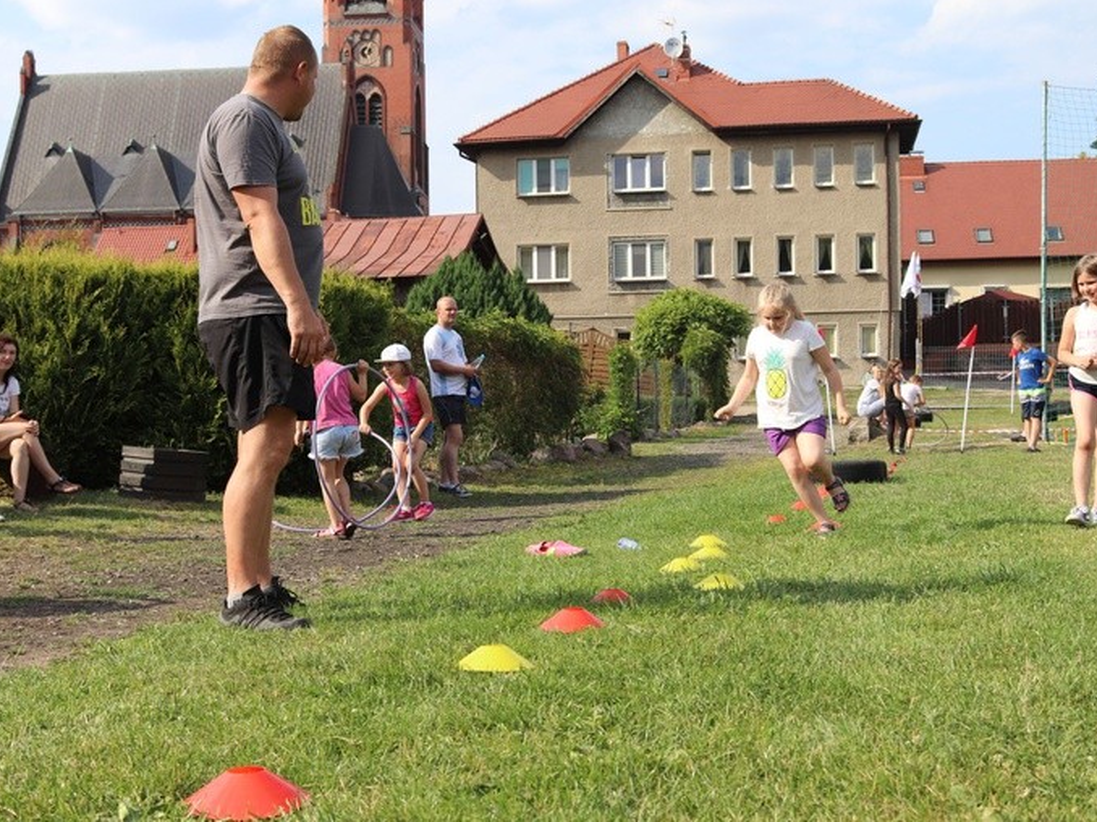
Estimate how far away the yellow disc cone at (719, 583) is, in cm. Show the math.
Edge pixels: (695, 584), (740, 582)
True size ≈ 20.1 cm
Size in the image = √((740 - 695)² + (584 - 582)²) = 45 px
Focal length ≈ 1490 px
Distance from the camera = focal length × true size / size in the image = 1490 × 20.1 / 45 = 665.5 cm
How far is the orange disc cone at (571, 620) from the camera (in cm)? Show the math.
Edge pixels: (539, 627), (596, 616)
True size ≈ 22.0 cm
Size in the image = √((596 - 539)² + (627 - 616)²) = 58 px
Distance from the camera = focal length × true size / size in the image = 1490 × 22.0 / 58 = 565.2 cm
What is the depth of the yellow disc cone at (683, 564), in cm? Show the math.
Edge pixels: (660, 568), (700, 562)
True size ≈ 20.7 cm
Size in the image = √((700 - 660)² + (568 - 562)²) = 40 px
Distance from the camera = focal length × true size / size in the image = 1490 × 20.7 / 40 = 771.1 cm
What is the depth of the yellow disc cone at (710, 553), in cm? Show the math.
Edge pixels: (689, 555), (725, 551)
True size ≈ 20.5 cm
Size in the image = √((725 - 689)² + (555 - 551)²) = 36 px
Distance from the camera = focal length × true size / size in the image = 1490 × 20.5 / 36 = 848.5 cm
